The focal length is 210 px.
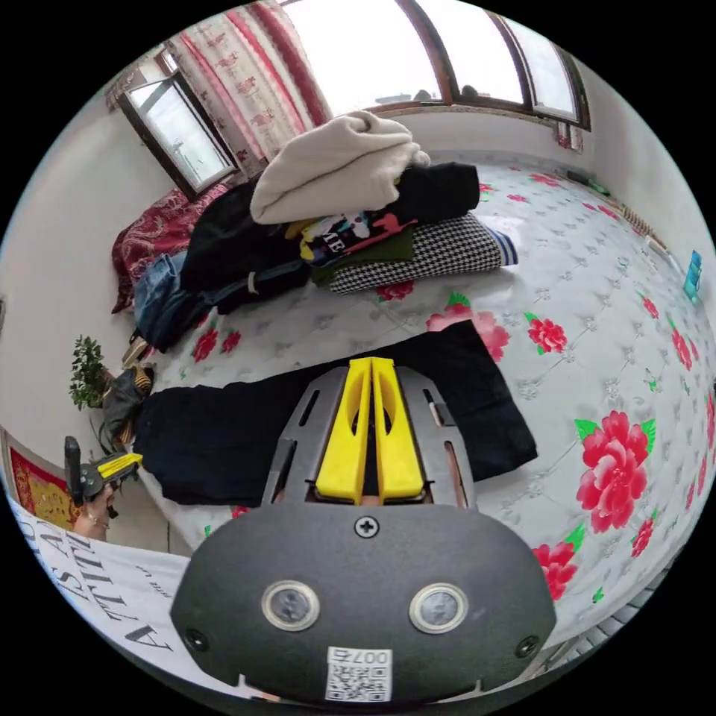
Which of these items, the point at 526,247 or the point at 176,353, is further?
the point at 176,353

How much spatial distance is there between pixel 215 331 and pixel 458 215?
692mm

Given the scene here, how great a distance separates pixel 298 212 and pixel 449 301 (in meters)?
0.291

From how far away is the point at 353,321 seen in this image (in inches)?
15.25

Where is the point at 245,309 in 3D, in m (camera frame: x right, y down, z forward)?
(-0.331, -0.161, 0.542)

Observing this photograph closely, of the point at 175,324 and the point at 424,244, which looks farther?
the point at 175,324

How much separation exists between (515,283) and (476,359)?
207 millimetres

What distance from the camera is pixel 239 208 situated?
1.136 feet

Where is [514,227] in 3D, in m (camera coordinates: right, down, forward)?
(0.413, -0.367, 0.395)

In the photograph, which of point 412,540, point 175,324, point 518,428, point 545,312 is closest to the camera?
point 412,540

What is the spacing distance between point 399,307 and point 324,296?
0.177m

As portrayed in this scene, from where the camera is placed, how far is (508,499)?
186mm

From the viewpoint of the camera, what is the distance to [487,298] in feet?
1.063

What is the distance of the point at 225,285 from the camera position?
1.521 feet

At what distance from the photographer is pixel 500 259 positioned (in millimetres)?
311

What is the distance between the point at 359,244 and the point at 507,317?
0.909 ft

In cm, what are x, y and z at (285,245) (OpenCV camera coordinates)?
(-15.2, -24.5, 37.4)

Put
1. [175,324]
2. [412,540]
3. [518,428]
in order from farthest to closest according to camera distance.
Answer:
[175,324]
[518,428]
[412,540]

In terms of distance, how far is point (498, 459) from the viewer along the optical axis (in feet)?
0.668

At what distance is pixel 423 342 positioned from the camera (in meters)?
0.308

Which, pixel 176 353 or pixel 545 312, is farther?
pixel 176 353

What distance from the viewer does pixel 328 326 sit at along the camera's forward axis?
402 mm

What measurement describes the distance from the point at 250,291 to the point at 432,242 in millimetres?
437
